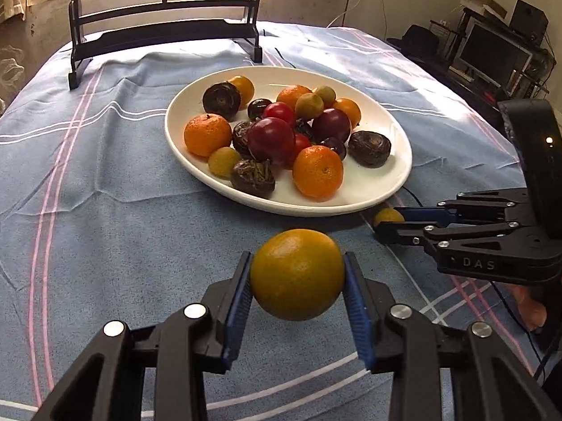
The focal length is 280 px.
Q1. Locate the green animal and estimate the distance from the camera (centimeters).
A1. I don't see any green animal in this image.

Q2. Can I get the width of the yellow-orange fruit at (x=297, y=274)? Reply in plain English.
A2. Somewhere near 3.8 cm.

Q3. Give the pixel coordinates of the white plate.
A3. (x=394, y=184)

